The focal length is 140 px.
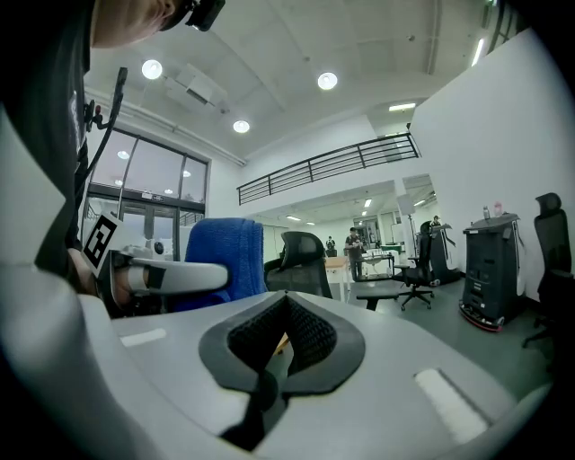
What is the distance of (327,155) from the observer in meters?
3.716

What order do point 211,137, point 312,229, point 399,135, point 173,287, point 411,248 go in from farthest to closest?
1. point 312,229
2. point 211,137
3. point 399,135
4. point 411,248
5. point 173,287

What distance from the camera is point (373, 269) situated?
3.106 metres

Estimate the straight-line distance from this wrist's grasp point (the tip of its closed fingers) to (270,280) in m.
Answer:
0.485

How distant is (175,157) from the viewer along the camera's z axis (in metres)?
3.378

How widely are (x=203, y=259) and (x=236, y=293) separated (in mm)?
48

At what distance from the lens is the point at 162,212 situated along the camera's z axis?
309.0 cm

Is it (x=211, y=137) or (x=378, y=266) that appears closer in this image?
(x=378, y=266)

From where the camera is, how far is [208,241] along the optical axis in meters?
0.128

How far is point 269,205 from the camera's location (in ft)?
14.580

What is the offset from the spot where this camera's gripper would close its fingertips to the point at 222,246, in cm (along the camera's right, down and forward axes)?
(-5.9, -3.0, 2.2)

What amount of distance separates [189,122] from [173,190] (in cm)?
234.4

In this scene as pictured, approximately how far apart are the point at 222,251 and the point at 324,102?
5.219m

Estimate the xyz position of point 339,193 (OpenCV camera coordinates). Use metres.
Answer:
(1.422, -0.856, 3.597)

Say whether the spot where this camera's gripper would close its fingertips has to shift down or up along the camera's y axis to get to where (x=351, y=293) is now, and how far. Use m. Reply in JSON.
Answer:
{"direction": "down", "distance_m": 1.353}

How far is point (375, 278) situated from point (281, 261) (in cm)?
329.1

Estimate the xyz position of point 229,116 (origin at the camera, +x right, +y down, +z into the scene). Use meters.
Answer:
(-1.971, -3.639, 3.642)

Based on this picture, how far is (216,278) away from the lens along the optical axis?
0.111 metres

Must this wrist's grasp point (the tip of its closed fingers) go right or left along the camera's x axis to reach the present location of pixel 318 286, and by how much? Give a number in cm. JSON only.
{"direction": "right", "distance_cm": 18.3}

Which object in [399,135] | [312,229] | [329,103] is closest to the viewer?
[399,135]

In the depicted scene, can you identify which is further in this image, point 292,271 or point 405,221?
point 405,221

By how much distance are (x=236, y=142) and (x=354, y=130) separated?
4.453 m

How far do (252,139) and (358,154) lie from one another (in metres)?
3.972

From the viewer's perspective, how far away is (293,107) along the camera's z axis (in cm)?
363.7

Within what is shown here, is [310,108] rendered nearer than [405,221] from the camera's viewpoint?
No

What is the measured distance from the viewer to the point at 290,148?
439.8 cm

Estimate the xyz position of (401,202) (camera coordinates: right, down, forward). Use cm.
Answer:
(217.4, -41.8, 215.0)
